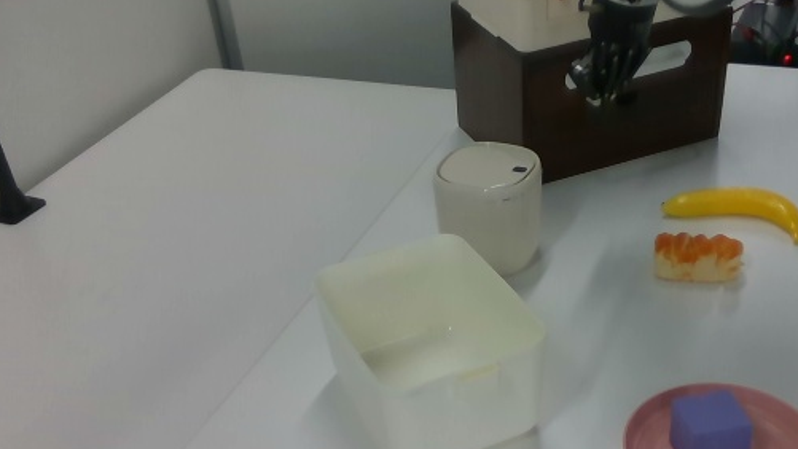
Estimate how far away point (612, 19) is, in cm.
111.7
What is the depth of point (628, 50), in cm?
117.7
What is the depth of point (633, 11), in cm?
110.3
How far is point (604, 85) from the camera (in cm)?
120.6
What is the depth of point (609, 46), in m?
1.15
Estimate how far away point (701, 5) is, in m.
0.96
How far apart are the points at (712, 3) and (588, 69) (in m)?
0.22
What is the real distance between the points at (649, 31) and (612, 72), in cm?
6.8
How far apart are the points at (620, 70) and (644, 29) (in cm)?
8.0
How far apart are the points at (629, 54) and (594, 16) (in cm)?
7.2
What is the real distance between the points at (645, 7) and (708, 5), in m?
0.16
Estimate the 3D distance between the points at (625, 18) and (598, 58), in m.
0.06
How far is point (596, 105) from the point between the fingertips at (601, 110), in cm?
2.1
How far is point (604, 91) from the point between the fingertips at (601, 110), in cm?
4.6
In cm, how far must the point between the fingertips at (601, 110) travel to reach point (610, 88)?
4.7
